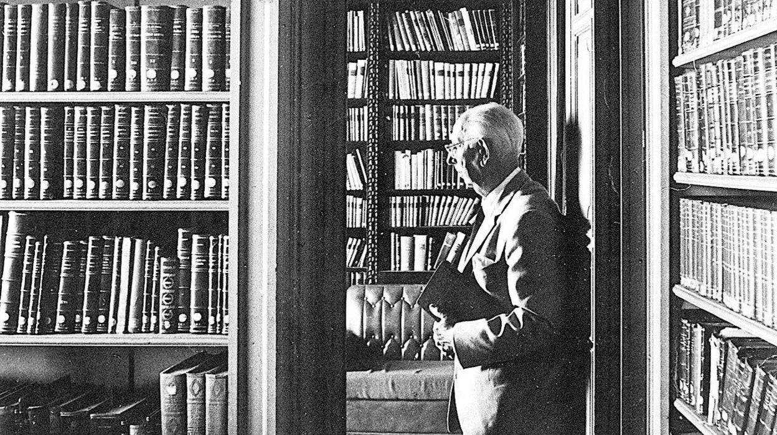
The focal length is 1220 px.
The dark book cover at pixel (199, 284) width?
0.04 meters.
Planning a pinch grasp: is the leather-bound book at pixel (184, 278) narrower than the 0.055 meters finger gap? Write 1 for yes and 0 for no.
1
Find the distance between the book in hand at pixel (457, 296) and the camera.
3.30 meters.
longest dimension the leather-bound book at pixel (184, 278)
0.25 meters.
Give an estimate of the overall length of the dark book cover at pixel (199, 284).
0.24 meters.
